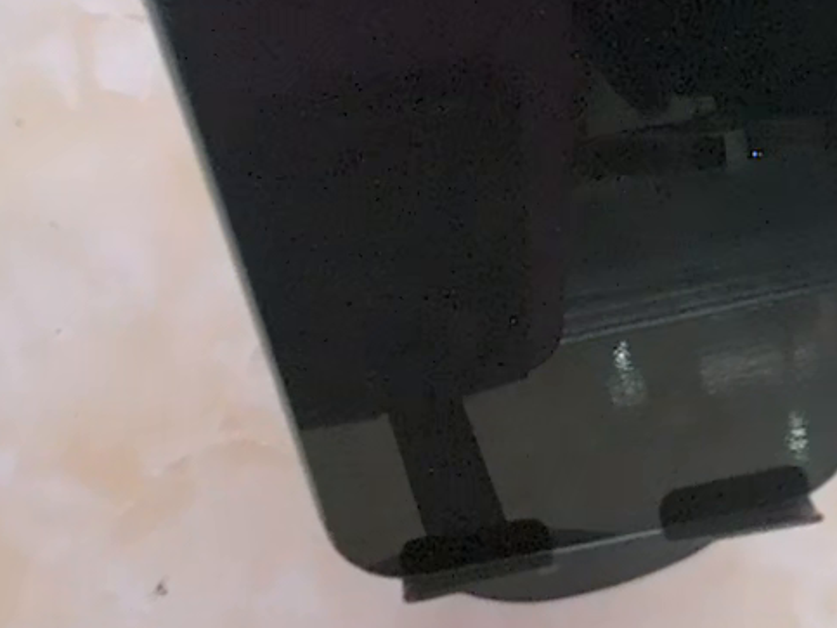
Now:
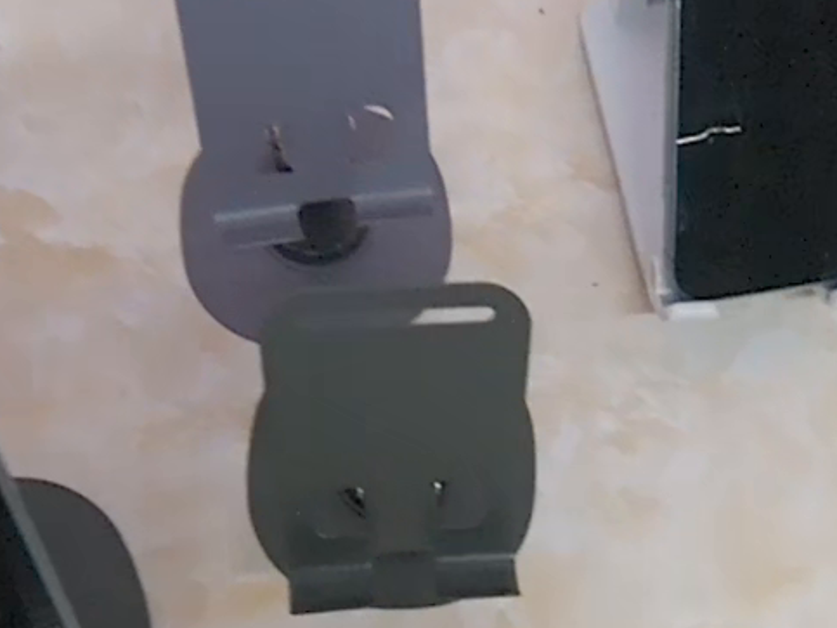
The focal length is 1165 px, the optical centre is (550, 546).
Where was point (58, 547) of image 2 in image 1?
hidden
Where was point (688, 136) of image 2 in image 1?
out of view
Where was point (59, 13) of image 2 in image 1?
out of view
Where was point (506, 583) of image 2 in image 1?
out of view
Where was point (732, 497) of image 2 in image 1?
out of view
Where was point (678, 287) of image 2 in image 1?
out of view
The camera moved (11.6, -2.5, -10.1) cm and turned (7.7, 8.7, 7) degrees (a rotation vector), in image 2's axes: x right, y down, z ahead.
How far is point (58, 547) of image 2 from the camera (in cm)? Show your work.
Same point in image 1: hidden, so can't triangulate
Estimated depth ~ 31.8 cm
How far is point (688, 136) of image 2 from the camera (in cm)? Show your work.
Same point in image 1: out of view, so can't triangulate
Estimated depth ~ 31.3 cm
